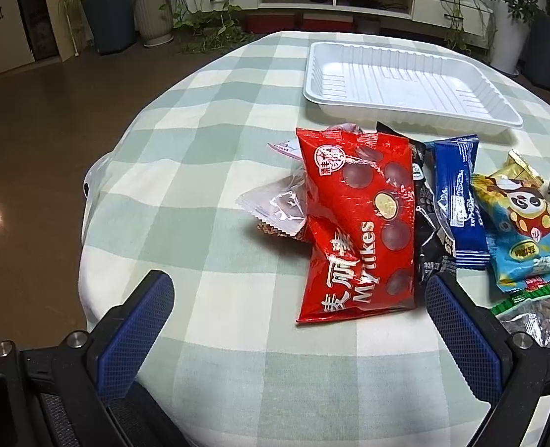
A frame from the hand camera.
**I want the depth gap: how far behind the black packet at (427, 230) is the gold wrapper at (521, 166)?
(A) 4.3 inches
(B) 2.3 inches**
B

**Could you check if the blue cake pack at (459, 196) is closer to the camera than 18 inches?
(A) No
(B) Yes**
B

**What distance is there between the blue cake pack at (459, 196) and the panda snack bag at (519, 230)?
(A) 2.4 inches
(B) 1.1 inches**
A

**Which is the closer of the two, the point at (377, 33) or the panda snack bag at (519, 230)?
(A) the point at (377, 33)
(B) the panda snack bag at (519, 230)**
B

**Camera-to-point at (202, 369) range?
(A) 27.4 inches
(B) 13.9 inches
(C) 7.1 inches**
C

**Less than 33 inches between the lens and the point at (547, 82)?
(A) No
(B) Yes**
A

**Check if the point at (197, 360) is closer to camera than the point at (56, 172).
(A) Yes
(B) No**
A

**I'm trying to figure out if the point at (514, 134) or the point at (339, 153) is closer to the camera. Which?
(A) the point at (514, 134)
(B) the point at (339, 153)**
B

